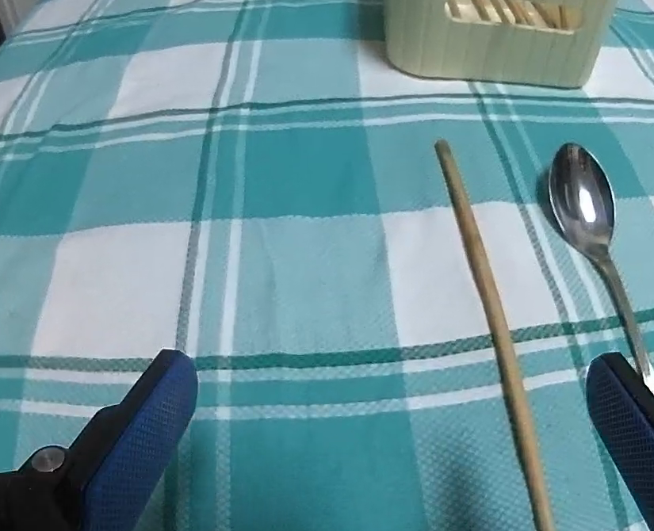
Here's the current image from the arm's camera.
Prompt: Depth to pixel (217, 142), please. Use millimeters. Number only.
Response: 280

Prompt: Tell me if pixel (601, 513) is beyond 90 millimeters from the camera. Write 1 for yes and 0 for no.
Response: 1

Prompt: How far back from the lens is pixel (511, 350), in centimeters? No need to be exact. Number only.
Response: 19

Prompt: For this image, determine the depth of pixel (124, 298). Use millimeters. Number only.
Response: 221

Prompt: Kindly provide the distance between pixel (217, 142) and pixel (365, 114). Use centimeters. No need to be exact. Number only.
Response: 9

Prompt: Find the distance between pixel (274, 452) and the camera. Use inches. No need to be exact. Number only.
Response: 7

